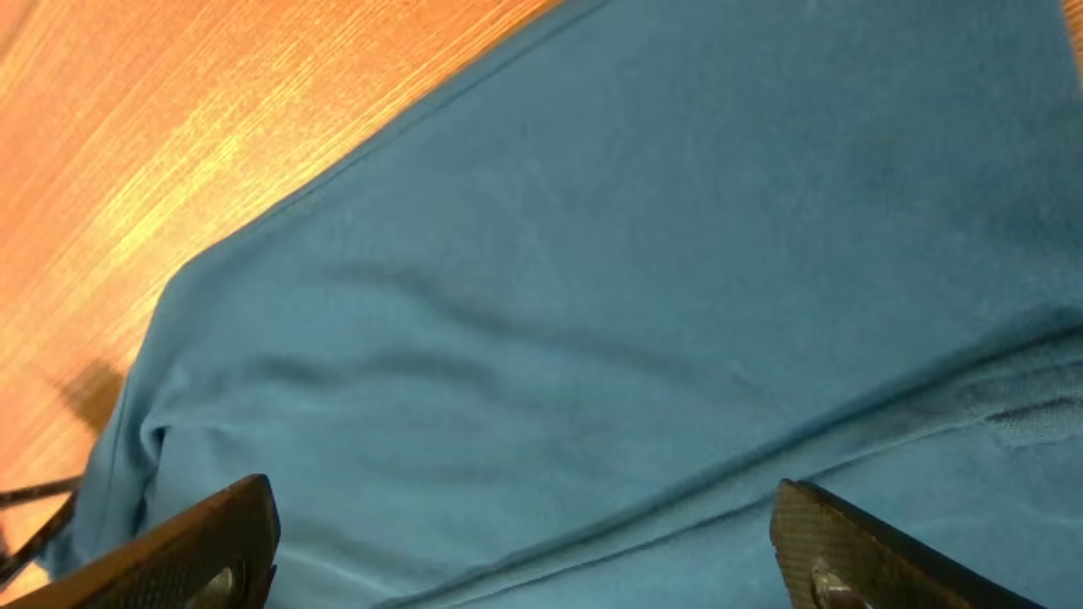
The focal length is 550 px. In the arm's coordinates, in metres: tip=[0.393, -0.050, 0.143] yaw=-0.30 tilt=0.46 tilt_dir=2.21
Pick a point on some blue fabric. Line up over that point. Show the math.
Blue fabric: at (679, 276)
Where the gripper would land: (671, 330)
Gap right in the image ≈ 0.002 m
Gap up in the image ≈ 0.024 m
Image right, in the arm's axes = (cos(yaw), sin(yaw)) = (cos(-0.30), sin(-0.30)) = (0.955, -0.296)
Image up, in the arm's axes = (-sin(yaw), cos(yaw)) = (0.296, 0.955)
Move = gap right · image right + gap up · image up = 0.002 · (0.955, -0.296) + 0.024 · (0.296, 0.955) = (0.009, 0.022) m
Goal = tip + move = (0.393, -0.050) + (0.009, 0.022) = (0.402, -0.028) m
Length of the move = √(0.009² + 0.022²) = 0.024 m
Lined up to begin with (within 0.02 m)? 0.024 ≥ 0.02, so no
